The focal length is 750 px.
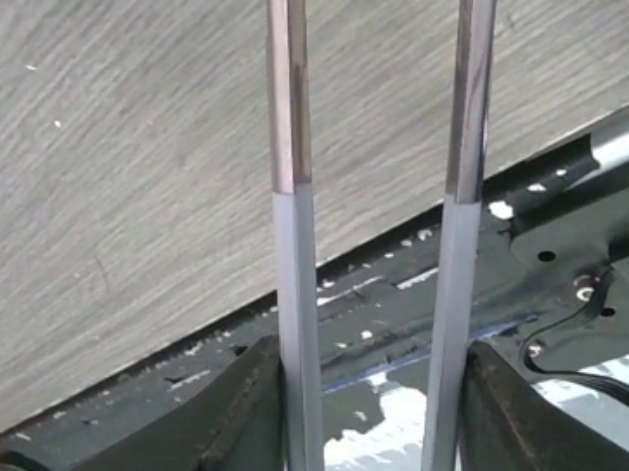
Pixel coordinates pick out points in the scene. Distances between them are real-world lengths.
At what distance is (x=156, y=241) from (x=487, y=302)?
0.134 meters

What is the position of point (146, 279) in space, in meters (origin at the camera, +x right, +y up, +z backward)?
(-0.071, -0.019, -0.332)

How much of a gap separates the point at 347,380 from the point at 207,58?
18.5 centimetres

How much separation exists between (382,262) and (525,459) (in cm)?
20.9

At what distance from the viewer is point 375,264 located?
29.2 centimetres

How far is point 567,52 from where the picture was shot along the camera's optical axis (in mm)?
203

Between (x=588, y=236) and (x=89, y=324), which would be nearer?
(x=588, y=236)

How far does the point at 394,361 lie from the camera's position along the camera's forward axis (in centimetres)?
33.9

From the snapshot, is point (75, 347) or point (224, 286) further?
point (75, 347)

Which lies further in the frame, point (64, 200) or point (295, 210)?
point (64, 200)

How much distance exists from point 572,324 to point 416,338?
0.226ft

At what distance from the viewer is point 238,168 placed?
26.5 centimetres

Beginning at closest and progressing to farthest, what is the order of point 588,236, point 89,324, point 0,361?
1. point 588,236
2. point 89,324
3. point 0,361

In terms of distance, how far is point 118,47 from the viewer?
0.770 ft

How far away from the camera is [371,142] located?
0.244 metres

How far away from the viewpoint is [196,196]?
28.2 centimetres

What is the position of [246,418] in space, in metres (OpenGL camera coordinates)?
(-0.009, -0.025, -0.101)

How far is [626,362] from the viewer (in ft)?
0.998

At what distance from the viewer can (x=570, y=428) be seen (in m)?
0.092

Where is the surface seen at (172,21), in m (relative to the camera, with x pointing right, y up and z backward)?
(-0.040, 0.062, -0.223)

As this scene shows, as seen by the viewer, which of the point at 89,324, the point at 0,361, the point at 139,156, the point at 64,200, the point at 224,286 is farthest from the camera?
the point at 0,361

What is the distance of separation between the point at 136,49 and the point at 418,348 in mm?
173

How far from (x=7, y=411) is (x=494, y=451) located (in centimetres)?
44.5
